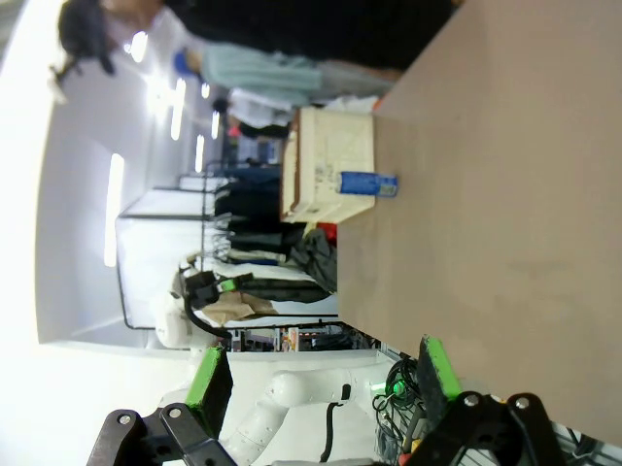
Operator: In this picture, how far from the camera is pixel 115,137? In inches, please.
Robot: 117.2 in or so.
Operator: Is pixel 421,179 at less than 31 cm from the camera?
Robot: No.
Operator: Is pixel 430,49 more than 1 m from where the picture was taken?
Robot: No.
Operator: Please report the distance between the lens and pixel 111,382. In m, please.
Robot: Its depth is about 1.672 m.
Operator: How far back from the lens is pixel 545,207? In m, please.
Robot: Roughly 0.345 m from the viewpoint.
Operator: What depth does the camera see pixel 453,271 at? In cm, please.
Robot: Its depth is about 53.9 cm.
